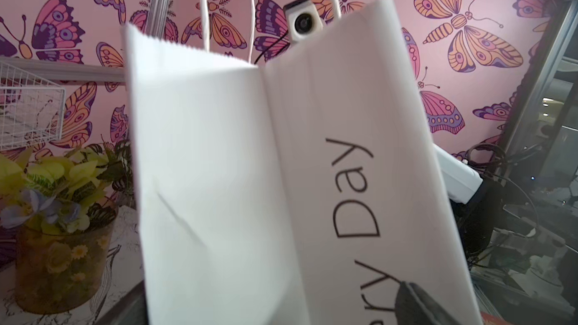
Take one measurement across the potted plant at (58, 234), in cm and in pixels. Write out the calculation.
Real size ≈ 27.9 cm
Edge pixels: (55, 156), (62, 312)
Apparent size = √((62 − 55)² + (312 − 156)²) = 156 px
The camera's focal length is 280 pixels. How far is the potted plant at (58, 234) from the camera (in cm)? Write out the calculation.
Depth = focal length × real size ÷ apparent size = 280 × 27.9 ÷ 156 = 50.1 cm
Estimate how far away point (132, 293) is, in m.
0.083
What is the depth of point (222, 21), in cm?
80.2
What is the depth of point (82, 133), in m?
0.718
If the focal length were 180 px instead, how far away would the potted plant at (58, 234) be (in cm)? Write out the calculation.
Depth = focal length × real size ÷ apparent size = 180 × 27.9 ÷ 156 = 32.2 cm
